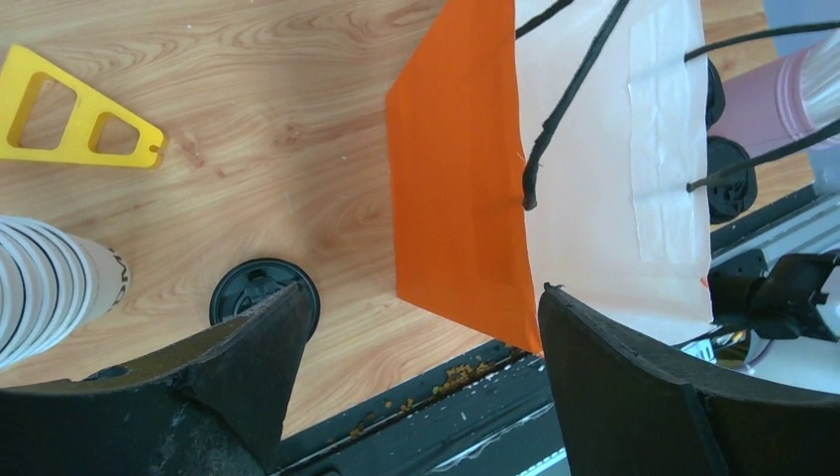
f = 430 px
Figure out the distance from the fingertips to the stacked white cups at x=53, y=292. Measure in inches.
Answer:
8.7
